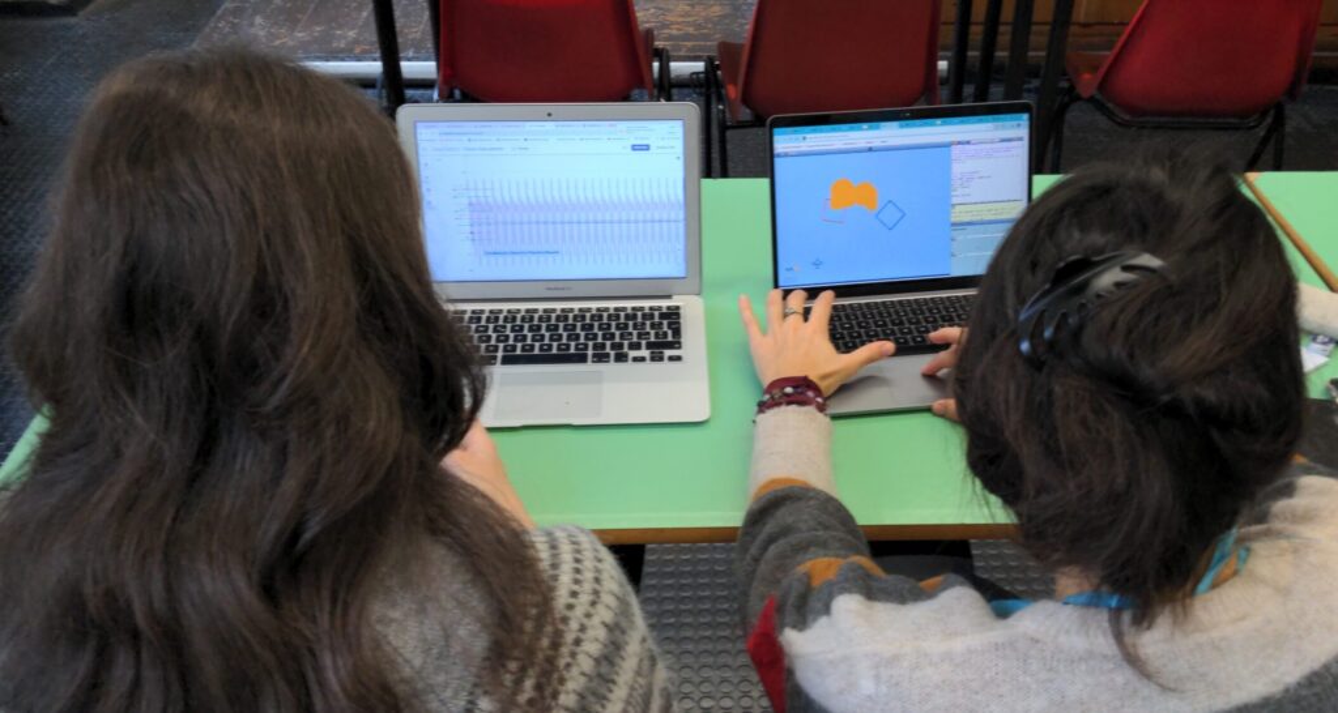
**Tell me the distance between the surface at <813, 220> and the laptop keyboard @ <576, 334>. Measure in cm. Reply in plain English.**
The actual distance between the surface at <813, 220> and the laptop keyboard @ <576, 334> is close to 27.8 cm.

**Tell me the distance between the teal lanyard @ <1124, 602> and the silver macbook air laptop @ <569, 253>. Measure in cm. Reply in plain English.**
The actual distance between the teal lanyard @ <1124, 602> and the silver macbook air laptop @ <569, 253> is close to 76.2 cm.

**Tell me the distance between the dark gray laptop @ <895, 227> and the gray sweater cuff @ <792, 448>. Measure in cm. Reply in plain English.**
The actual distance between the dark gray laptop @ <895, 227> and the gray sweater cuff @ <792, 448> is close to 34.5 cm.

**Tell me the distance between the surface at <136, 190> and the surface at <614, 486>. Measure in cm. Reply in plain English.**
The actual distance between the surface at <136, 190> and the surface at <614, 486> is close to 59.4 cm.

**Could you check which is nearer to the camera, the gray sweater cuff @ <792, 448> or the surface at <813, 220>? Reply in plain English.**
Between the gray sweater cuff @ <792, 448> and the surface at <813, 220>, the lens is nearest to the gray sweater cuff @ <792, 448>.

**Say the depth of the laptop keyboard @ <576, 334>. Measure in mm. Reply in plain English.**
The depth of the laptop keyboard @ <576, 334> is 1528 mm.

